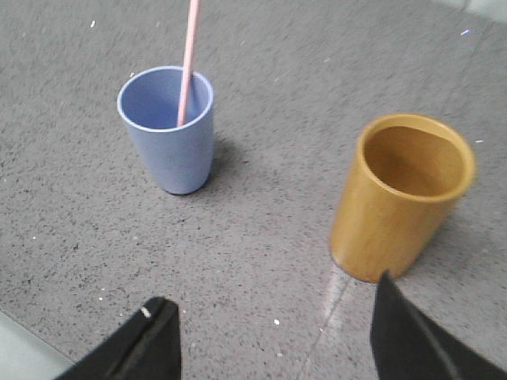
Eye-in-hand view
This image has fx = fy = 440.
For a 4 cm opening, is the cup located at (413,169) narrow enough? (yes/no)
No.
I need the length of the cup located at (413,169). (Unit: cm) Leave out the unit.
14.8
